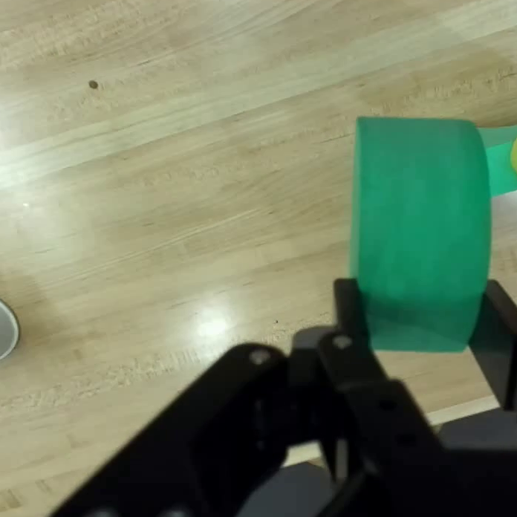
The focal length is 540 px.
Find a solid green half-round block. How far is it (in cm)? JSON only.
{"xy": [420, 237], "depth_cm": 15.4}
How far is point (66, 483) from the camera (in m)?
0.597
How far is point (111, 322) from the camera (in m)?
0.522
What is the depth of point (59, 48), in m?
0.419
